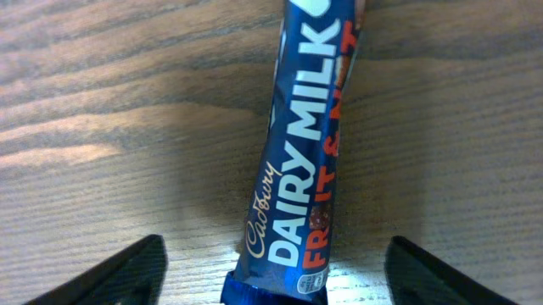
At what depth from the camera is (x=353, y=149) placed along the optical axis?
0.102 metres

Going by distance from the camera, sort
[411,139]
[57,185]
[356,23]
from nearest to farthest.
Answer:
[356,23] < [411,139] < [57,185]

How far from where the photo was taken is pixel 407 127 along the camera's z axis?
0.098 meters

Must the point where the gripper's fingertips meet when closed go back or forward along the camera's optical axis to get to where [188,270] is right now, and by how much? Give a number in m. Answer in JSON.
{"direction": "forward", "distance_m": 0.023}

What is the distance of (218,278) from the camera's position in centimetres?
11.7

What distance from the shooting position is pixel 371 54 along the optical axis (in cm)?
9.7

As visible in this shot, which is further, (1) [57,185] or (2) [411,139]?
(1) [57,185]

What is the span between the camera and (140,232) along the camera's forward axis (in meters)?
0.120

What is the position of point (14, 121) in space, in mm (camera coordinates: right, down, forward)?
(-118, -14, 124)

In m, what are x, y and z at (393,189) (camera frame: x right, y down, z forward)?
(0.044, 0.013, 0.101)

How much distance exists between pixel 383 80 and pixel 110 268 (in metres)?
0.101

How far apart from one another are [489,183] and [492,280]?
0.118 ft

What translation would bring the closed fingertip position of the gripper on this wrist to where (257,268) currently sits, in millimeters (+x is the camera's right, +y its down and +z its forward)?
(-4, 5, -4)

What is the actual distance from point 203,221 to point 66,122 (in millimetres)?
75

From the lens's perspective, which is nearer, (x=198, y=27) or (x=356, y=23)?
(x=356, y=23)

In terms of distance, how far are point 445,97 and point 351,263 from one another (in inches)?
2.74

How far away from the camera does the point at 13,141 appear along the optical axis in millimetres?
125

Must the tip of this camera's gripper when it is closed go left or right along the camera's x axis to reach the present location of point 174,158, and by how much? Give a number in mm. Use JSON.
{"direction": "left", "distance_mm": 40}

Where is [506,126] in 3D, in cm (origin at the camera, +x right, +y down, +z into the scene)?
(7.9, -0.9, 9.3)

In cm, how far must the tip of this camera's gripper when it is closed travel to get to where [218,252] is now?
3.1

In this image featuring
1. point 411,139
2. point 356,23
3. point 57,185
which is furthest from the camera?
point 57,185

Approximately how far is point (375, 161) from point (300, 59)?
0.159 feet

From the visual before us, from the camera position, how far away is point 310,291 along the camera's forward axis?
3.59 inches

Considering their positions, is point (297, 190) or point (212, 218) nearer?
point (297, 190)

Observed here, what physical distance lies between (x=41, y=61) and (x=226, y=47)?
8.4 cm

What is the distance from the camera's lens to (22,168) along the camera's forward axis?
12.6cm

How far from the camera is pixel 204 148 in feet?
0.364
